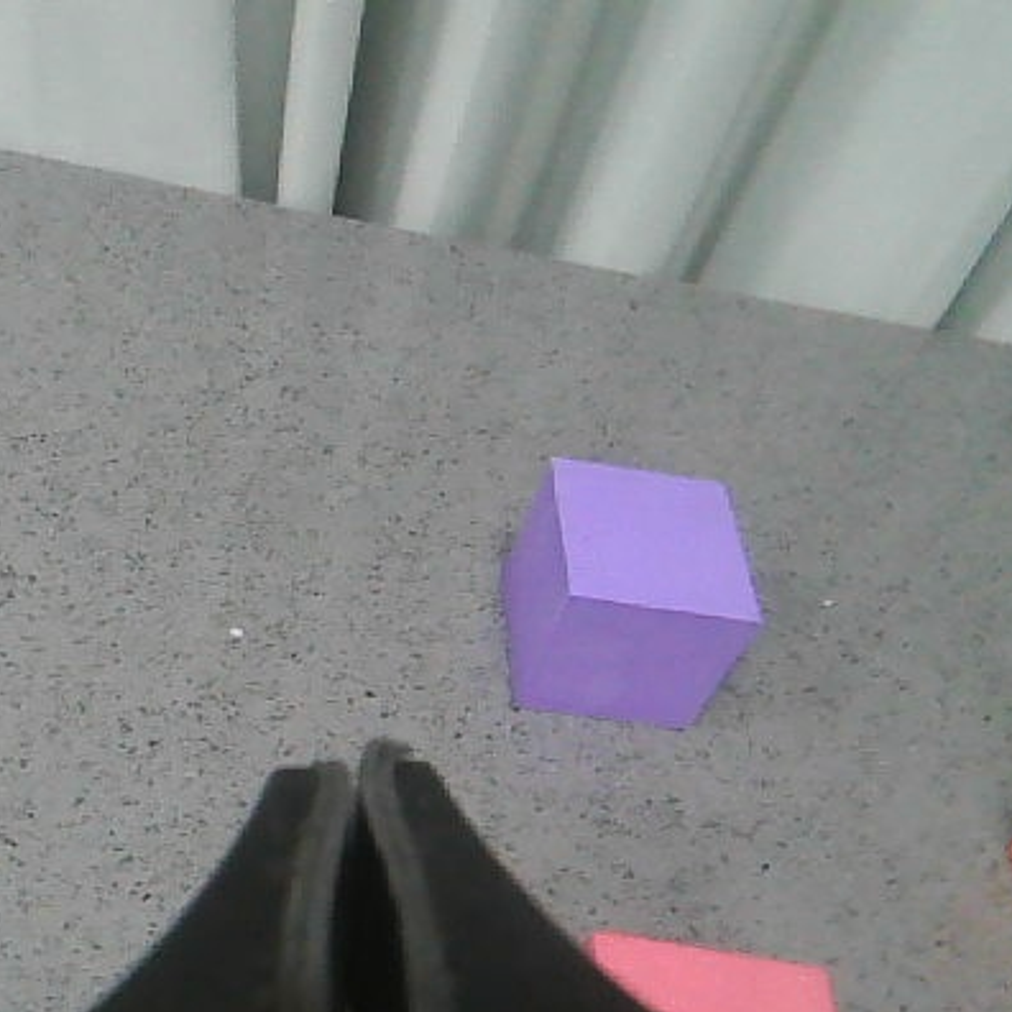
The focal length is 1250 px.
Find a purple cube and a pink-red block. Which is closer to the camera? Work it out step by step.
Purple cube: at (635, 614), depth ≈ 38.1 cm
Pink-red block: at (760, 1010), depth ≈ 29.7 cm
Depths: 29.7 < 38.1
Closer to the camera: pink-red block
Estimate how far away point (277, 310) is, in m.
0.54
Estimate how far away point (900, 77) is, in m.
0.55
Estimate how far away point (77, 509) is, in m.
0.44
